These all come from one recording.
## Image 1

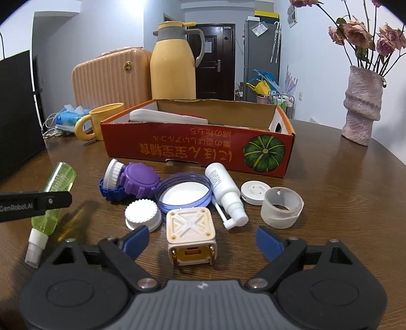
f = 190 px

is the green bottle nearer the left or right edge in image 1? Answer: left
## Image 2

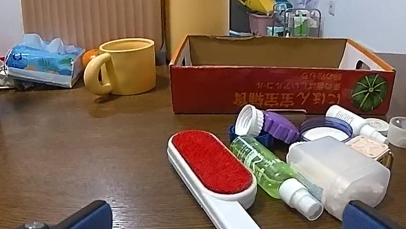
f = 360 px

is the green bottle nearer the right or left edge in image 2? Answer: right
